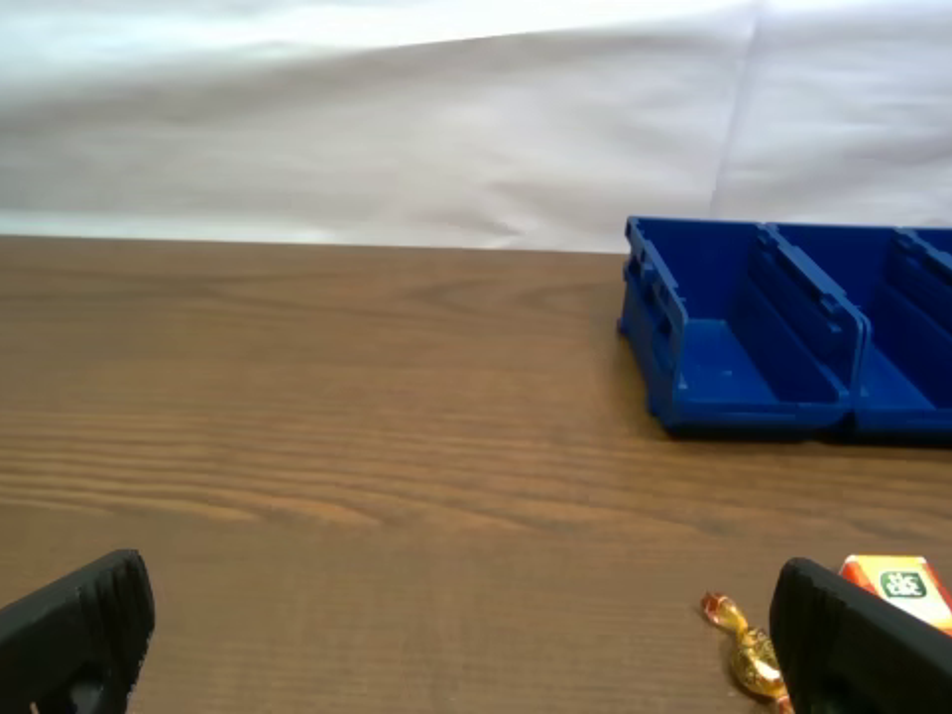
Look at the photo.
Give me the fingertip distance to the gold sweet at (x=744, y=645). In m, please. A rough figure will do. It measures 0.22 metres.
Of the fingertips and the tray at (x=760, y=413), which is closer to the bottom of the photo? The fingertips are closer to the bottom edge than the tray at (x=760, y=413).
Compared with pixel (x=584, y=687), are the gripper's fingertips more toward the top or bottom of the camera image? The gripper's fingertips are closer to the top edge than pixel (x=584, y=687).
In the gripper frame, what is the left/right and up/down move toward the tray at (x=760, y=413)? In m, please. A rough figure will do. It's 0.16 metres to the right and 0.11 metres down.
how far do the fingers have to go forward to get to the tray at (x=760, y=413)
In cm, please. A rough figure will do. 25 centimetres ahead.
